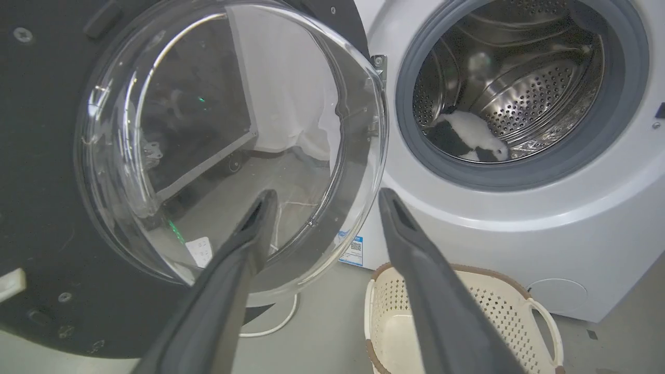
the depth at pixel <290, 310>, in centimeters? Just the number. 63.5
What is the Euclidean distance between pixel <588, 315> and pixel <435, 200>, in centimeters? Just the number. 42.1
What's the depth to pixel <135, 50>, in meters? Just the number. 0.169
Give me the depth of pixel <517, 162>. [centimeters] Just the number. 46.7
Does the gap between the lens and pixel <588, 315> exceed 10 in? yes
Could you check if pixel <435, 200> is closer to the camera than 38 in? yes
